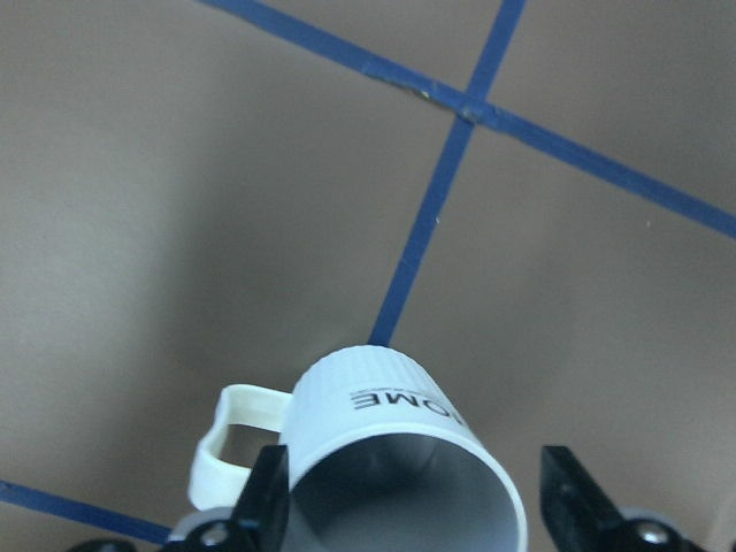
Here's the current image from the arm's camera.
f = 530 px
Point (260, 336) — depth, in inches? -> The range from the camera to point (260, 336) is 9.9 in.
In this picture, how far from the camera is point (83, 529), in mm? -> The estimated depth of point (83, 529) from the camera is 257 mm.
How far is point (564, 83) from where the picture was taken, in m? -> Along the camera's viewing axis, point (564, 83) is 0.249 m out.
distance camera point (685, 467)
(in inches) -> From the lens, point (685, 467) is about 11.3 in away.
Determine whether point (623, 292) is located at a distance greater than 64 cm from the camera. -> no
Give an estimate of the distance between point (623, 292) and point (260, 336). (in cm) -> The distance of point (623, 292) from point (260, 336) is about 18.1 cm.
